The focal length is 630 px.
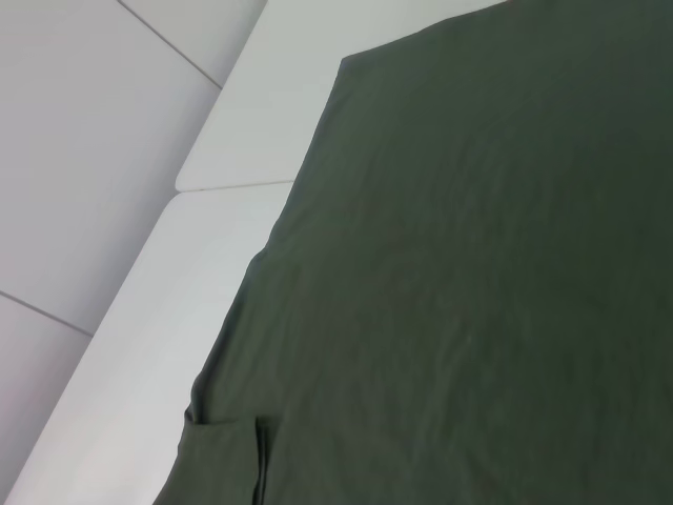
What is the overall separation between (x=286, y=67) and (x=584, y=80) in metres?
0.44

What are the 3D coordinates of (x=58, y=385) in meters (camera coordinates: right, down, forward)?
(-0.355, 0.163, 0.803)

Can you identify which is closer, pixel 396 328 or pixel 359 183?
pixel 396 328

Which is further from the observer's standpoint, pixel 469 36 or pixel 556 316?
pixel 469 36

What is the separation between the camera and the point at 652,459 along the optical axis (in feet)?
0.99

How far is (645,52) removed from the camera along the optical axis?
1.407 feet

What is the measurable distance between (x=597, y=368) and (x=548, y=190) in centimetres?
13.1

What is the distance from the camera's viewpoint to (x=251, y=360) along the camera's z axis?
54.4 cm

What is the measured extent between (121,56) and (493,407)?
67.7cm

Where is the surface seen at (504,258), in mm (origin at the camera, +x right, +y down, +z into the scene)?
(106, 2, 419)

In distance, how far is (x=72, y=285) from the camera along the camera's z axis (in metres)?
0.81

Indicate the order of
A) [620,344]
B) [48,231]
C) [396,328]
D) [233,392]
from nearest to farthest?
[620,344] → [396,328] → [233,392] → [48,231]

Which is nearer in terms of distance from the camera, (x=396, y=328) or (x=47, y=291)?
(x=396, y=328)

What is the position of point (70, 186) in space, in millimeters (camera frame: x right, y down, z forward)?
(-337, -85, 797)

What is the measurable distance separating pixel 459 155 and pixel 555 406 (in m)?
0.22

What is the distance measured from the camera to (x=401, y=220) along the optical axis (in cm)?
50.6

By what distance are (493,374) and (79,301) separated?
0.61 meters

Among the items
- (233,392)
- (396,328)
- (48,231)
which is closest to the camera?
(396,328)

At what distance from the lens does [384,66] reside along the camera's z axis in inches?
25.35

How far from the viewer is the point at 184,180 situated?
0.84 meters

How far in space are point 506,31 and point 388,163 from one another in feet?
0.48

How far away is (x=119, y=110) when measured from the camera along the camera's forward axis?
82.8 centimetres

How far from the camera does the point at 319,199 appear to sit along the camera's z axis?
601 mm
